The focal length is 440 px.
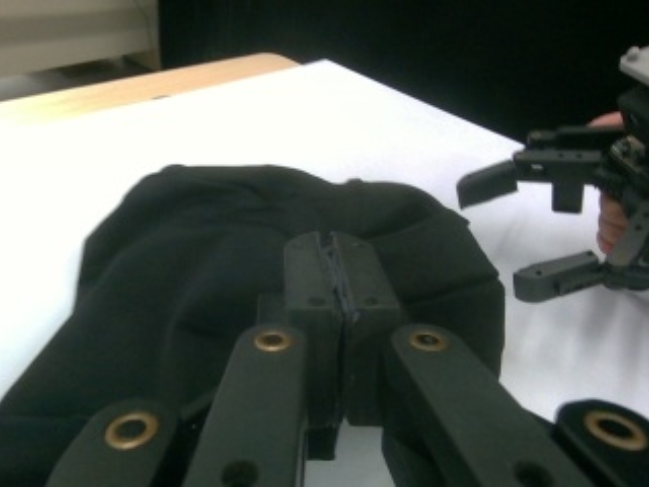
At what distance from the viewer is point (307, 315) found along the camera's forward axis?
81 mm

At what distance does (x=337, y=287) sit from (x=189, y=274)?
15.2 centimetres

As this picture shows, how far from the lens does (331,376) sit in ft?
0.270

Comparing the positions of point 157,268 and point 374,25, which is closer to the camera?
point 157,268

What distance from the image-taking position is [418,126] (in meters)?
0.503

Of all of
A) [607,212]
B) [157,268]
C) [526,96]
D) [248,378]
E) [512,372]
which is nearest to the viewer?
[248,378]

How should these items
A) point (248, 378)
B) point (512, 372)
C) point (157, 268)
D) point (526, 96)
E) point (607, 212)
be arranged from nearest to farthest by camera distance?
1. point (248, 378)
2. point (157, 268)
3. point (512, 372)
4. point (607, 212)
5. point (526, 96)

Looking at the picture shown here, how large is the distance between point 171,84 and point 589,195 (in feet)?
1.533

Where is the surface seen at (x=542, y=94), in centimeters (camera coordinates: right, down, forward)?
(45.1, -31.1, 96.0)

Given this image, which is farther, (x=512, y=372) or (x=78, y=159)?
(x=78, y=159)

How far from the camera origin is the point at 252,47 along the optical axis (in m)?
1.459

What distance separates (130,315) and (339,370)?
16.0 cm

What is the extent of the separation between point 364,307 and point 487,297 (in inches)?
5.53

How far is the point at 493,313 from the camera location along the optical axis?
205 millimetres

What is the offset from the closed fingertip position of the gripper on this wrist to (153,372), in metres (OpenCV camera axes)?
(-0.077, 0.051, 0.080)

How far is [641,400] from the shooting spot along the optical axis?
0.882ft

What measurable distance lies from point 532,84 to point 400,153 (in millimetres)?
680

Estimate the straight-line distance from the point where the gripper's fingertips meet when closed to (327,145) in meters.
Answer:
0.328

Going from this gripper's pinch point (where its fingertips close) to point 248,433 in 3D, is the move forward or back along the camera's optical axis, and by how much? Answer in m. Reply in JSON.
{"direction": "back", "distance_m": 0.062}

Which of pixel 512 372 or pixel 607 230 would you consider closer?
pixel 512 372

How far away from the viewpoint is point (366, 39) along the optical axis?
123.2 cm

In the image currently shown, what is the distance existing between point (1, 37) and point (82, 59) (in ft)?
0.873

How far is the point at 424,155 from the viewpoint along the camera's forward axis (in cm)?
45.1

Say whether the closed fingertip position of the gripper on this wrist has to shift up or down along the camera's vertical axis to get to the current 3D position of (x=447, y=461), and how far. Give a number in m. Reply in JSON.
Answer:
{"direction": "down", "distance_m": 0.018}

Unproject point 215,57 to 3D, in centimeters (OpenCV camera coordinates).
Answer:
(-36.9, -63.0, 146.1)

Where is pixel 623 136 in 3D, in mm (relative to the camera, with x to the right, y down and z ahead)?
(181, -65, 285)

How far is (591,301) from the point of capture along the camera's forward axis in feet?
1.082
